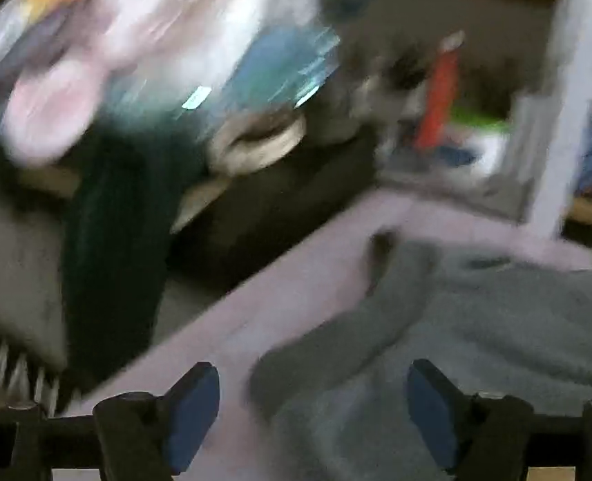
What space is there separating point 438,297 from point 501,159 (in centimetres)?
38.7

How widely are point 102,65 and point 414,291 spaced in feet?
0.98

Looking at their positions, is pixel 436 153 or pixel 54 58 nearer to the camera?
pixel 54 58

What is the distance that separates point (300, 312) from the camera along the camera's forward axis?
12.04 inches

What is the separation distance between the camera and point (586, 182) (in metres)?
0.58

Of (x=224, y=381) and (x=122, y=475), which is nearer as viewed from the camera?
(x=122, y=475)

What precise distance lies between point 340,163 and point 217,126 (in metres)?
0.13

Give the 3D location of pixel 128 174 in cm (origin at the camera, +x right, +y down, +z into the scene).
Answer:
(-12.2, -4.8, 36.2)

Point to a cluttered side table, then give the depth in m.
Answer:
[149,47], 0.387 m

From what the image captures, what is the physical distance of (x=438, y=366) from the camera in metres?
0.24

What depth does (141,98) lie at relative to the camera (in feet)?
1.23

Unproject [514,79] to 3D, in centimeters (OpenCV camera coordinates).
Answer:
(33.7, -25.2, 72.7)

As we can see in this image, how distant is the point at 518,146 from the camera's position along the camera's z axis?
23.39 inches

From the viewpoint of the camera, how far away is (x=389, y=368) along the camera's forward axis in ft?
0.75

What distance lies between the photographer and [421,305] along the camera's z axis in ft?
0.94

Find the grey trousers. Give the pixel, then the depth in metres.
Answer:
(557, 358), 0.265 metres

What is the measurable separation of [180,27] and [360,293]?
25.5 centimetres

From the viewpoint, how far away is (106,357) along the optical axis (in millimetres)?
382
